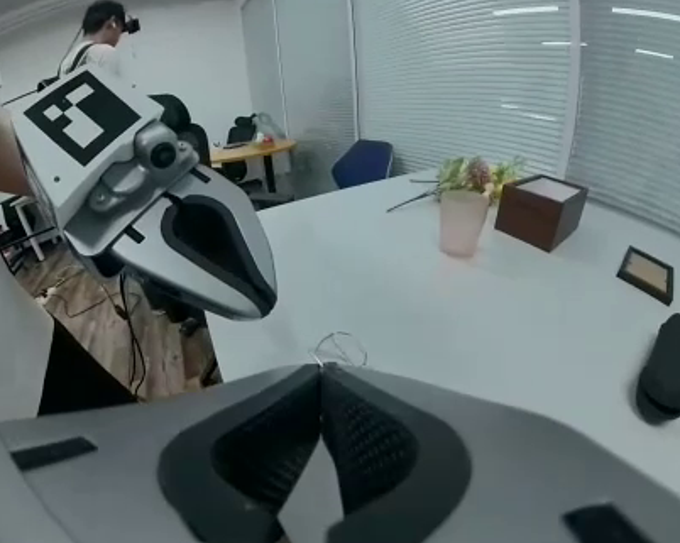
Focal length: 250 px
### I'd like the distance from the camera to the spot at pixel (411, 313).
Roughly 324 mm.

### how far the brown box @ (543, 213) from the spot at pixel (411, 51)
My estimate is 1004 mm.

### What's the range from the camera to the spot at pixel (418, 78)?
937 mm, roughly.

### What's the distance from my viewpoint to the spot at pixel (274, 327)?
I'd estimate 311 mm.

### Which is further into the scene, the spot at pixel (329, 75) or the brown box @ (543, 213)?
That would be the spot at pixel (329, 75).

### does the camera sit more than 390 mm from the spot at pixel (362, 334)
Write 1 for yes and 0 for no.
0

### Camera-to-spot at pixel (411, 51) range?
The camera is 887 mm from the spot at pixel (411, 51).

